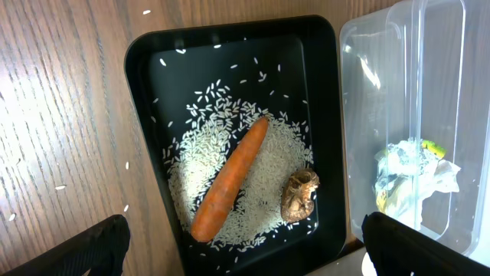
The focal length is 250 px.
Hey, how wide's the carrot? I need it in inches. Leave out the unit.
0.9
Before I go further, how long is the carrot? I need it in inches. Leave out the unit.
5.2
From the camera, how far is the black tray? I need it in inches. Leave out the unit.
10.1
